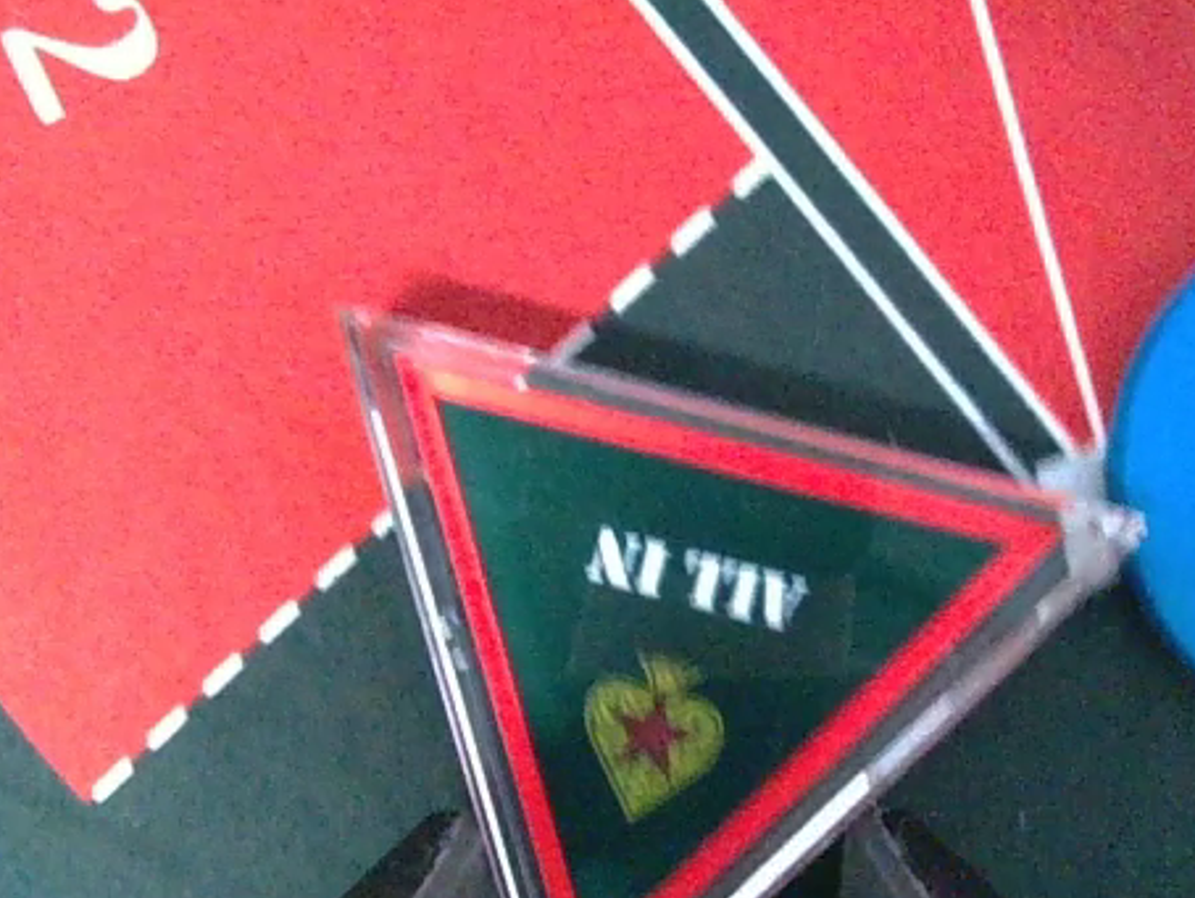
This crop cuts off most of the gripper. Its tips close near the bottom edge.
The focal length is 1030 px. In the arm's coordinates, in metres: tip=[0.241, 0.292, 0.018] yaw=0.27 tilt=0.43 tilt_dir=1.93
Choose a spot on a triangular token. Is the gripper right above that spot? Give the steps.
Triangular token: pixel (704, 617)
Spot straight below the gripper: (667, 871)
Error right in the image ~ 0.004 m
Error up in the image ~ 0.024 m
Image right, in the arm's axes = (cos(yaw), sin(yaw)) = (cos(0.27), sin(0.27)) = (0.964, 0.267)
Image up, in the arm's axes = (-sin(yaw), cos(yaw)) = (-0.267, 0.964)
Move = error right * image right + error up * image up = 0.004 * (0.964, 0.267) + 0.024 * (-0.267, 0.964) = (-0.003, 0.024) m
Goal = tip + move = (0.241, 0.292) + (-0.003, 0.024) = (0.238, 0.316) m
Distance to move = sqrt((-0.003)**2 + 0.024**2) = 0.024 m
Lined up (within 0.02 m)? 0.024 >= 0.02, so no
